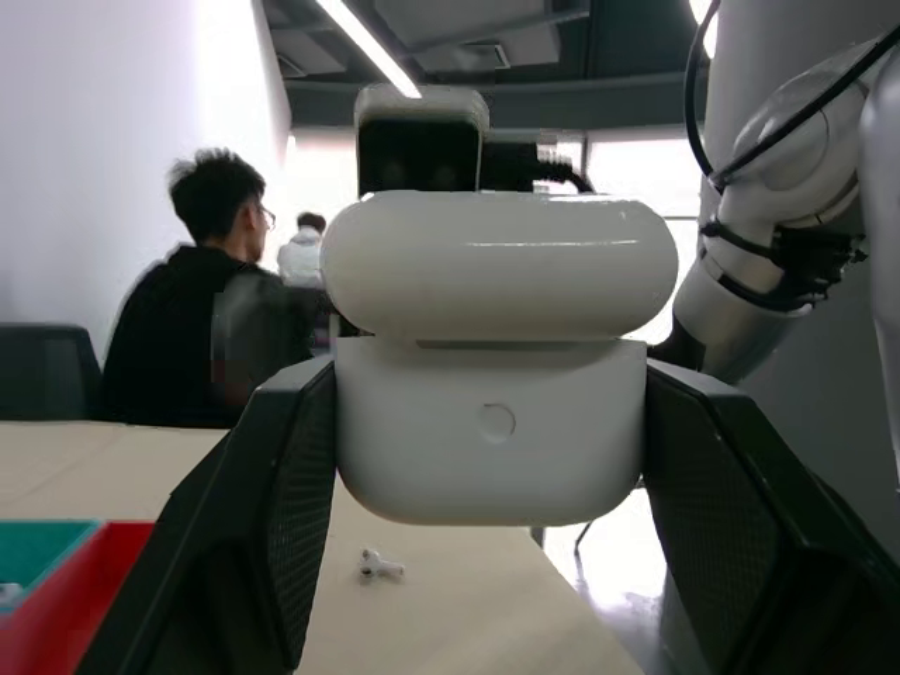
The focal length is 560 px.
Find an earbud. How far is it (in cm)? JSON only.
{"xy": [373, 566], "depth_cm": 37.5}
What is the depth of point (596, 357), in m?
0.088
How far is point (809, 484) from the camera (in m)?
0.063
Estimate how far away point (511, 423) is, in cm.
8.8
